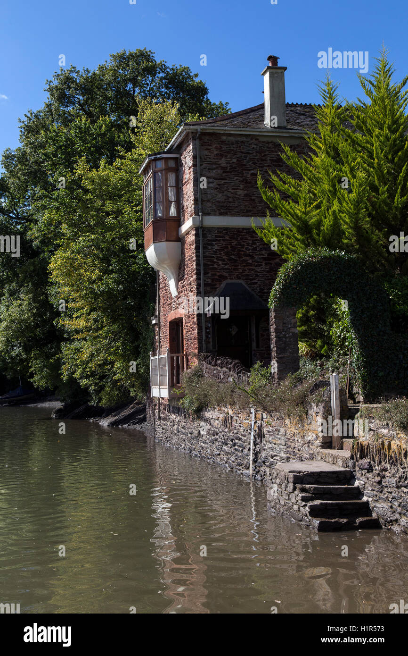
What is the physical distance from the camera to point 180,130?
1650 cm

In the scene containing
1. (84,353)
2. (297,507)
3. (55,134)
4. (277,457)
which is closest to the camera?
(297,507)

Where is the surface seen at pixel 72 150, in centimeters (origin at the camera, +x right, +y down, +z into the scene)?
(-655, -883, 2927)

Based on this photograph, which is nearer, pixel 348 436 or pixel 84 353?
pixel 348 436

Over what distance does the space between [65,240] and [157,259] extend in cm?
877

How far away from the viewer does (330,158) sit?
1316 centimetres

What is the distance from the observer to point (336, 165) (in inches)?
507

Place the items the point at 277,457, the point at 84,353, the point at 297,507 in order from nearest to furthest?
the point at 297,507
the point at 277,457
the point at 84,353

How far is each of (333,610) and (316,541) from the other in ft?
6.88

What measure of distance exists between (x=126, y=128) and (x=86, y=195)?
9150mm

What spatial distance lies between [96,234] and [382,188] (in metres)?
14.2

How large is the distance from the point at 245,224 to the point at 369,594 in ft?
39.9

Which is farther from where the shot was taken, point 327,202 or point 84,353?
point 84,353

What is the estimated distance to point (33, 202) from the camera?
3130cm

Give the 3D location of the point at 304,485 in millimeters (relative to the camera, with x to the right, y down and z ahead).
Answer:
(1439, 2259, 8430)

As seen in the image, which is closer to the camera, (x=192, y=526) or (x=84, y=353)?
(x=192, y=526)

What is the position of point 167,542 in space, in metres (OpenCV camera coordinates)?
(-0.49, 2.85, 7.82)

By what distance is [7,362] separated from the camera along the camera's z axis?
34.8 meters

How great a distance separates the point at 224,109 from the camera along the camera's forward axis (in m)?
33.0

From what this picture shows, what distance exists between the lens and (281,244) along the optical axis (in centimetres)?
1401

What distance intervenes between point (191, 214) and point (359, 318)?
7508 mm

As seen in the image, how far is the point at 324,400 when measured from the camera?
9.27 m

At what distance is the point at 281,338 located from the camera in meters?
11.4
